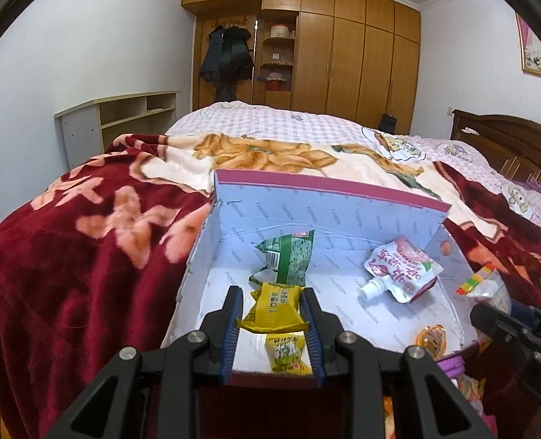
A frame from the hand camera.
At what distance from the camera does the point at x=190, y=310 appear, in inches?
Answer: approximately 6.4 in
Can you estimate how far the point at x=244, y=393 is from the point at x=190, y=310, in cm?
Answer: approximately 7.6 cm
